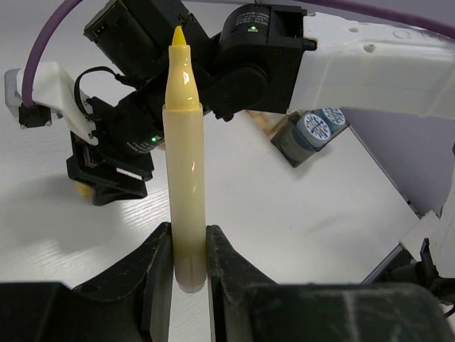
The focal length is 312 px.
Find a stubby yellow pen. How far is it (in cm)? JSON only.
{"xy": [185, 135], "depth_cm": 10.5}
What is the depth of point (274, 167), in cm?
56.8
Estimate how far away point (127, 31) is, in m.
0.22
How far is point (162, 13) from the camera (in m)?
0.22
